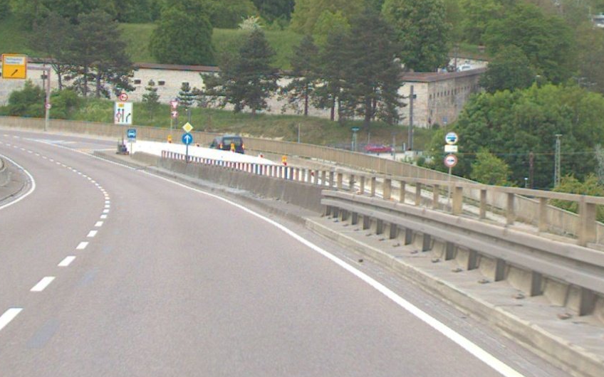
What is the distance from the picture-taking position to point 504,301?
22.3m

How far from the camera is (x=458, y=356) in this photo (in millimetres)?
18518

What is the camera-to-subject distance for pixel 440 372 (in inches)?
679

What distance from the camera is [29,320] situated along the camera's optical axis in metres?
22.0

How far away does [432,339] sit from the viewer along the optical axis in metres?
20.2

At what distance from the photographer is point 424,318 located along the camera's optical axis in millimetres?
22664

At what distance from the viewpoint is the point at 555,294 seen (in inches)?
888

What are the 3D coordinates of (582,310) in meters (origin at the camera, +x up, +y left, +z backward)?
(-1.06, -2.46, -21.45)

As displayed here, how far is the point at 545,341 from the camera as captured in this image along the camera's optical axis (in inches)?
754

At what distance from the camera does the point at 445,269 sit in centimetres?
2857
